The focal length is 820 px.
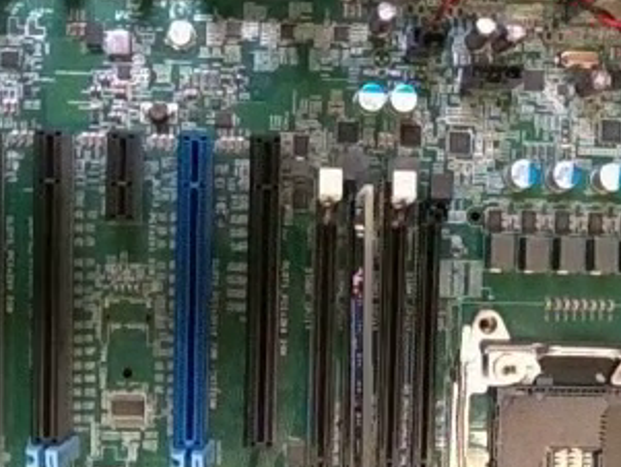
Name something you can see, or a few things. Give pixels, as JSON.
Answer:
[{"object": "ram", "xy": [366, 383]}]

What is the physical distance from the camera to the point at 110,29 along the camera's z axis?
0.795 feet

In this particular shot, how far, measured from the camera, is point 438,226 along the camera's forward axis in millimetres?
239

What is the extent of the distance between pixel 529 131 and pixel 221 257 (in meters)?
0.099

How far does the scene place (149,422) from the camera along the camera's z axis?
0.782 feet

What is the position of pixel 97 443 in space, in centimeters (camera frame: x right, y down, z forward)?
(-6.4, 6.3, 23.7)

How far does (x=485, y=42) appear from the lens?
24.3cm

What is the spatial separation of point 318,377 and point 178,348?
0.138 ft

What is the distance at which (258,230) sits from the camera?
23.6 cm

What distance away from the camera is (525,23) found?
0.249 metres

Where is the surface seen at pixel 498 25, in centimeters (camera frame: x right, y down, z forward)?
(5.5, -6.0, 24.4)

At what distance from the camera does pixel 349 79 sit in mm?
246

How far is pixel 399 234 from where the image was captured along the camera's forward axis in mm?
239

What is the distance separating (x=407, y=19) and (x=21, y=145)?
119mm

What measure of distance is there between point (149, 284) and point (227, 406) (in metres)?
0.043
